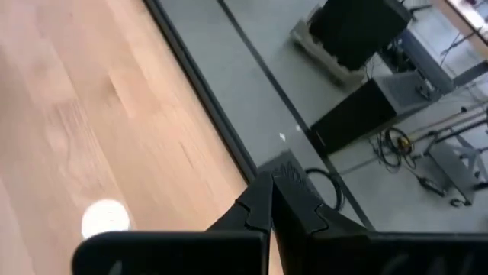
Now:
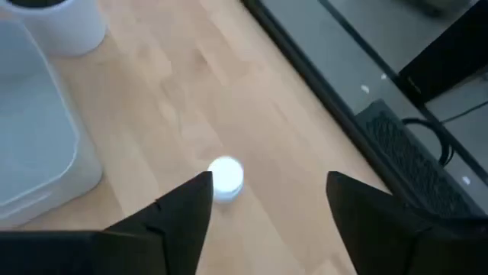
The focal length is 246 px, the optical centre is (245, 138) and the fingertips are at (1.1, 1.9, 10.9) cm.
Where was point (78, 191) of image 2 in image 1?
out of view
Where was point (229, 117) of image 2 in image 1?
[131, 153]
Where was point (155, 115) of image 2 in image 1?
[38, 141]
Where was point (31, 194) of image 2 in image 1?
out of view
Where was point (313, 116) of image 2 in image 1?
[220, 164]
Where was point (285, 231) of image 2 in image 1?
out of view
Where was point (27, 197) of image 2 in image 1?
out of view
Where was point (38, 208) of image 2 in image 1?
out of view
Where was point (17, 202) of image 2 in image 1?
out of view
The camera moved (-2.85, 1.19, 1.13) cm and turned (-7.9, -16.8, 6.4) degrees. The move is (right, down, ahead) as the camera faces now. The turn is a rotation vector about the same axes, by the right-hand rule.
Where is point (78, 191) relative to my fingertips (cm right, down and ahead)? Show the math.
Same point in image 1: out of view, so can't triangulate
Depth by eye: about 26.4 cm
Right of the camera = (x - centre x) * depth / focal length = (78 - 245) * 26.4 / 246 = -17.9 cm
Down from the camera = (y - centre y) * depth / focal length = (191 - 138) * 26.4 / 246 = 5.7 cm
From the fingertips = (right, down, depth) - fingertips = (-17.9, 5.7, 26.4) - (1.1, 1.9, 10.9) = (-19.0, 3.8, 15.5) cm
If I closed now, would that point be between the fingertips? no
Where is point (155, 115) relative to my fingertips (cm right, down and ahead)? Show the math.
Same point in image 1: (38, 141)
Lens distortion: small, but the point shifts too little to triangulate reliably
Depth by eye: about 32.3 cm
Right of the camera = (x - centre x) * depth / focal length = (155 - 245) * 32.3 / 246 = -11.8 cm
Down from the camera = (y - centre y) * depth / focal length = (115 - 138) * 32.3 / 246 = -3.0 cm
From the fingertips = (right, down, depth) - fingertips = (-11.8, -3.0, 32.3) - (1.1, 1.9, 10.9) = (-12.9, -4.9, 21.4) cm
If I closed now, would that point be between the fingertips? no
